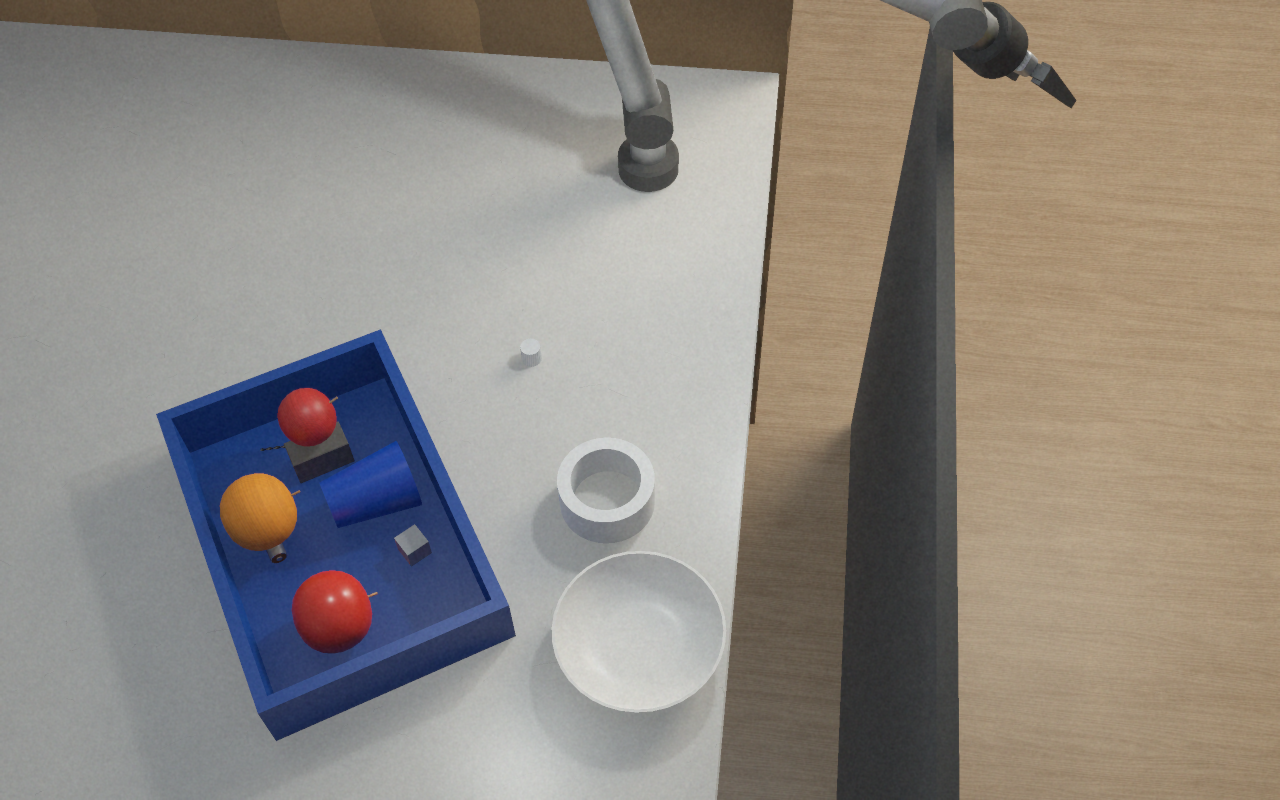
(1) which is deeper the surface at x=1237, y=606 or the cap at x=531, y=352
[1] the surface at x=1237, y=606 [2] the cap at x=531, y=352
Solution: [1]
(2) Is the surface at x=399, y=655 more remote from the camera than the surface at x=83, y=333?
[1] No [2] Yes
Solution: [1]
(3) distance from camera to the surface at x=1179, y=636?
[1] 8 feet [2] 3 feet [3] 5 feet [4] 13 feet
Solution: [1]
(4) At what distance from the camera does the bowl at x=638, y=631 appear?
[1] 3 feet [2] 8 feet [3] 5 feet [4] 12 feet
Solution: [3]
